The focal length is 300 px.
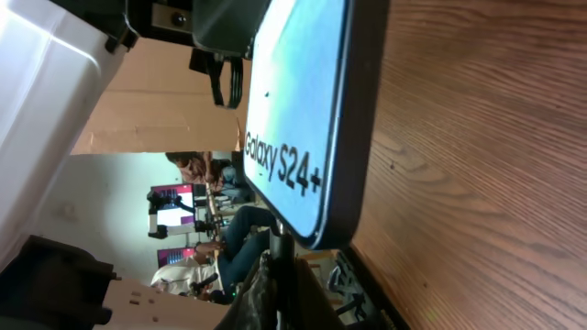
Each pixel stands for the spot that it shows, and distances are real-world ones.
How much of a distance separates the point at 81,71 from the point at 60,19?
27 millimetres

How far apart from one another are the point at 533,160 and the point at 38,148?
1.122ft

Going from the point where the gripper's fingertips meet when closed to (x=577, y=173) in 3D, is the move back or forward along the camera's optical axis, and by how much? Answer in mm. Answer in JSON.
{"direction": "forward", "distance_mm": 112}

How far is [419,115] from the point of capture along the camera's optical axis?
340mm

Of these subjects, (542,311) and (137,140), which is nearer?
(542,311)

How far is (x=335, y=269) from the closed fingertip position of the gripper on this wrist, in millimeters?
437

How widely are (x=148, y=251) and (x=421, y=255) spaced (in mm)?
3831

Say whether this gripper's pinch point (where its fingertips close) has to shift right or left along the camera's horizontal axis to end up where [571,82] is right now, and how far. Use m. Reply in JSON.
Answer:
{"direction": "right", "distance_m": 0.197}

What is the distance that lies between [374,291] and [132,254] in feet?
12.522

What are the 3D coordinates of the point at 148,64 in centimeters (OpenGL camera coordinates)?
(-31.7, 22.0, -65.8)

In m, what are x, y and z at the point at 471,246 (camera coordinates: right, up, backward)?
(0.175, -0.080, -0.286)

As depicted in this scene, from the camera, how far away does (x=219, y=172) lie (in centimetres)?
349.5

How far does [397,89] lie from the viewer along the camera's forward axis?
37.1 cm

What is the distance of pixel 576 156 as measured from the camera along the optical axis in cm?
20.7

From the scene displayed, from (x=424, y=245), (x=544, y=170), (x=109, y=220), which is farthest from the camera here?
(x=109, y=220)

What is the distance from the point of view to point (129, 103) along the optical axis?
68.0 cm

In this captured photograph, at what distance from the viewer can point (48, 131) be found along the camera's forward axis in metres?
0.169

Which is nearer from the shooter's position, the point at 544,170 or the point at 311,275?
the point at 311,275

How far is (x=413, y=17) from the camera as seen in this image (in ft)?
1.115

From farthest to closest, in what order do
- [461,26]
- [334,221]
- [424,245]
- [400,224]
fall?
[400,224]
[424,245]
[461,26]
[334,221]

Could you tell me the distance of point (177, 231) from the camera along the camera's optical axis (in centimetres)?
294.9

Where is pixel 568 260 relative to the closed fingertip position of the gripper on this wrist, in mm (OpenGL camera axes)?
(202, -36, -120)

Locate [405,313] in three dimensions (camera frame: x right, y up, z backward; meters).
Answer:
(0.148, -0.193, -0.381)

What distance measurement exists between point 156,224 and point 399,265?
9.643 ft

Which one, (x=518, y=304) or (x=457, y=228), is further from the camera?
(x=457, y=228)

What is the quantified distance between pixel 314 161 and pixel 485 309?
313mm

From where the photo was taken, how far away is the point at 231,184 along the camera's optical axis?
136.30 inches
